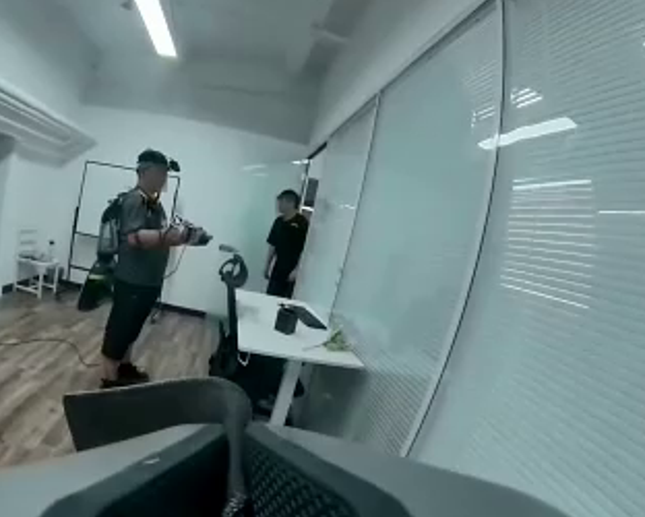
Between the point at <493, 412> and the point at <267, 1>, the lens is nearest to the point at <493, 412>.
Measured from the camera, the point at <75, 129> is 2.8 m away.
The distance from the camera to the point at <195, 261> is 3.9 m.
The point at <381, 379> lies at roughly 1.4 m from the camera.
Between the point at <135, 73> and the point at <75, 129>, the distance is 1.4 m.
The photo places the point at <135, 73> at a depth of 3.6 m.
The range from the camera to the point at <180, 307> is 3.8 m.
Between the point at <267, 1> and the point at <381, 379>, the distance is 3.5 m.
